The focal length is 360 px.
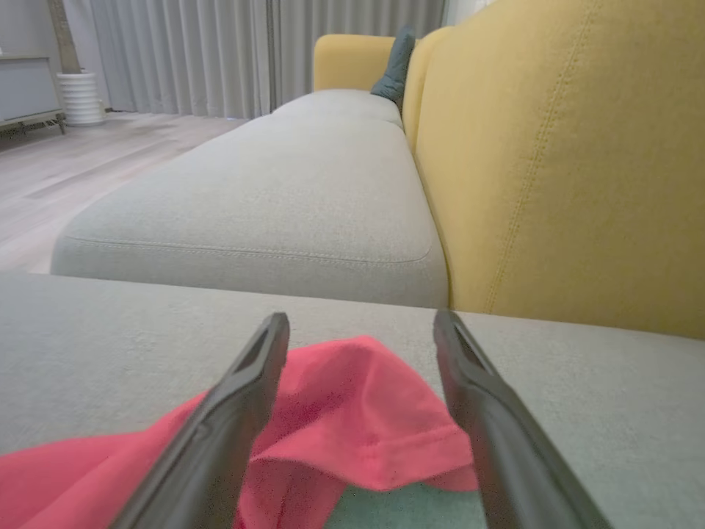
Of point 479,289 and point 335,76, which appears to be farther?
point 335,76

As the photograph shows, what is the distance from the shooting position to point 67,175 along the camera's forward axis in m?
1.78

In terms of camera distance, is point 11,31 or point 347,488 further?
point 11,31

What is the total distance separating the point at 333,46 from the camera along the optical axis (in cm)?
243.7

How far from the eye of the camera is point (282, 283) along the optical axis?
0.46m

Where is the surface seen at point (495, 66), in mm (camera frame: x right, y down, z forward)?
(170, -235, 444)

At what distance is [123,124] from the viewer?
3.02m

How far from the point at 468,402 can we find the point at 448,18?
3.33 meters

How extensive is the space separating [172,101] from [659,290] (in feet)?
13.28

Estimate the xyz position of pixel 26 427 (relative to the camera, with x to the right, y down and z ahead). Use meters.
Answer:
(-0.166, 0.082, 0.173)

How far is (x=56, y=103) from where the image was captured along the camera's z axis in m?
2.51

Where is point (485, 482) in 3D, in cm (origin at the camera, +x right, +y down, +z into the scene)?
(2.6, 4.3, 6.7)

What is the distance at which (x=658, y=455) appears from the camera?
18.2 cm

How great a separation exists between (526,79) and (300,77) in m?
3.41

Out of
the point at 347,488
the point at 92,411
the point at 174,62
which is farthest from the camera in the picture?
the point at 174,62

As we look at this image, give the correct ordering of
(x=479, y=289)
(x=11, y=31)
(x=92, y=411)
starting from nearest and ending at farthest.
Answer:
1. (x=92, y=411)
2. (x=479, y=289)
3. (x=11, y=31)

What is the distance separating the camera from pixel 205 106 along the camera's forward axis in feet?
11.53

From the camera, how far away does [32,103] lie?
233.3 centimetres

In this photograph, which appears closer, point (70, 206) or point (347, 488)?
point (347, 488)

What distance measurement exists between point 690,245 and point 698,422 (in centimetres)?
21.7

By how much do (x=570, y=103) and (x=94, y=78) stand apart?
3.57 m

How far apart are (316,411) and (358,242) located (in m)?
0.35

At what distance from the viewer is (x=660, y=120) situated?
0.30m
